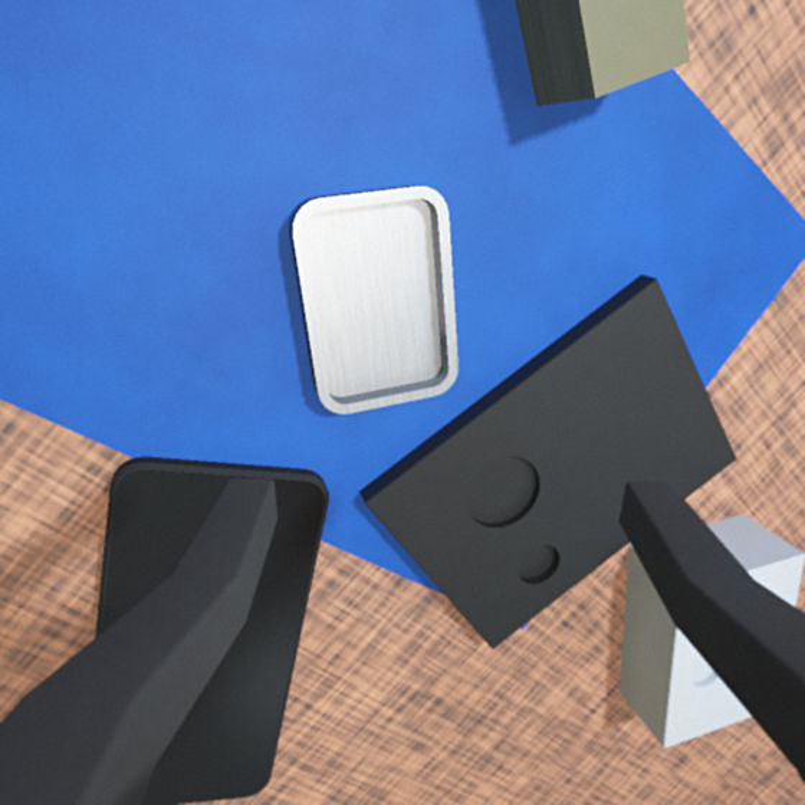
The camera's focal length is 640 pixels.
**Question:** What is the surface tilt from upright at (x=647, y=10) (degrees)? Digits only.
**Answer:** 90

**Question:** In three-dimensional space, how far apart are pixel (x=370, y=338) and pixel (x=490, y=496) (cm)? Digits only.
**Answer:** 8.6

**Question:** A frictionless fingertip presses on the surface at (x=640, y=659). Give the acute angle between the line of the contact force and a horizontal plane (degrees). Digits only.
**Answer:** 0

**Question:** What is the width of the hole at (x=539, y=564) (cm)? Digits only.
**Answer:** 2.0

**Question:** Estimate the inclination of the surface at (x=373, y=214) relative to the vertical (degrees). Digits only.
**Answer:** 90

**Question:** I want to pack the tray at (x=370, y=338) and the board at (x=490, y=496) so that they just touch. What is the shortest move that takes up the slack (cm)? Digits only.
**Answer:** 1.8

